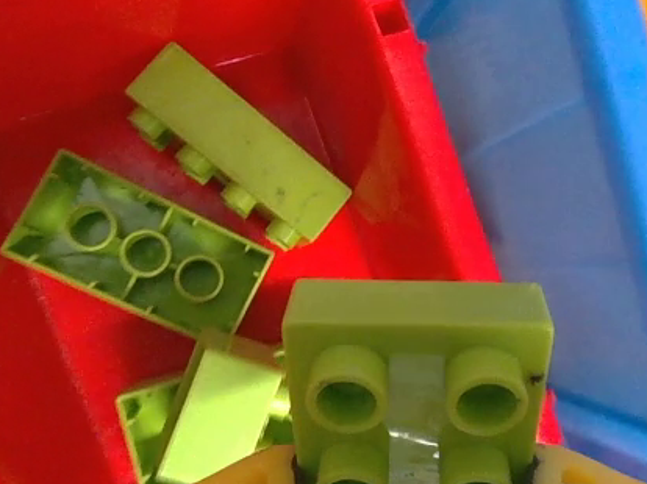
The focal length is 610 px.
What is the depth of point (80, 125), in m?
0.182
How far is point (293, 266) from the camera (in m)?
0.199
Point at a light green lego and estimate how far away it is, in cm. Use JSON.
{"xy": [268, 175], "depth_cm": 16.8}
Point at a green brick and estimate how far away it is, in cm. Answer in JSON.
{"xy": [414, 375], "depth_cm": 7.8}
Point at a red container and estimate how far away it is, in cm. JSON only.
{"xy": [25, 27], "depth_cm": 13.0}
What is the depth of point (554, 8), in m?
0.121
